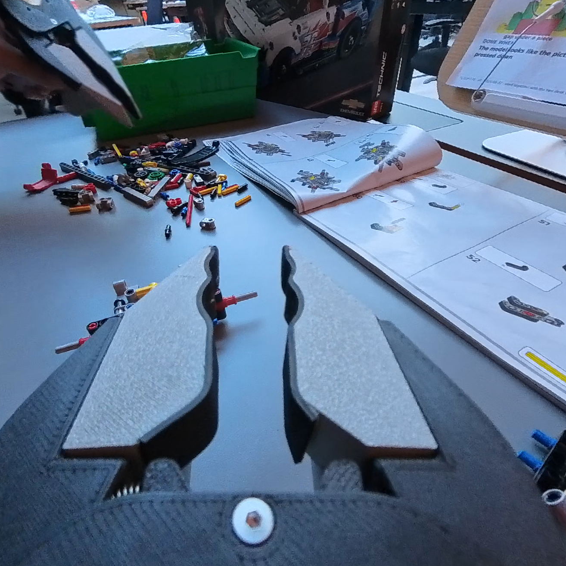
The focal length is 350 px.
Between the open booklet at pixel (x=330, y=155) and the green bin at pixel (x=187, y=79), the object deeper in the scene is the green bin.
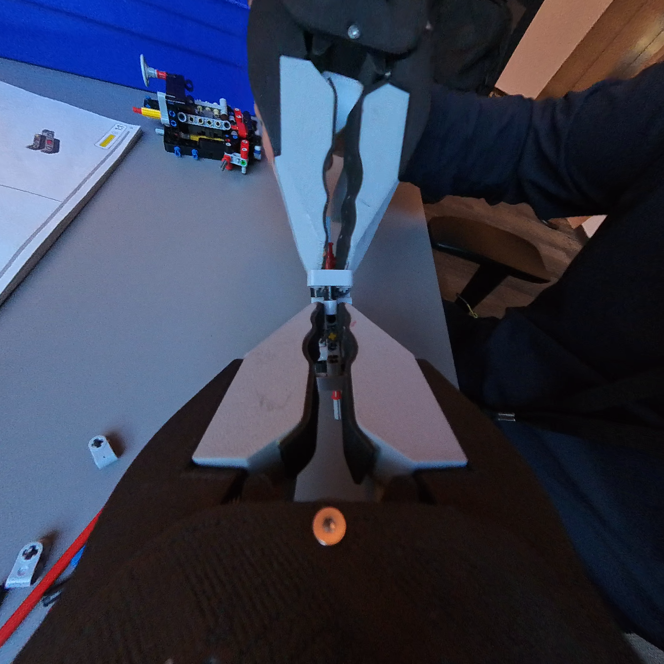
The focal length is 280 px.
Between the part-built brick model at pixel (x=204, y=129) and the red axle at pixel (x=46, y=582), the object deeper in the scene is the part-built brick model.
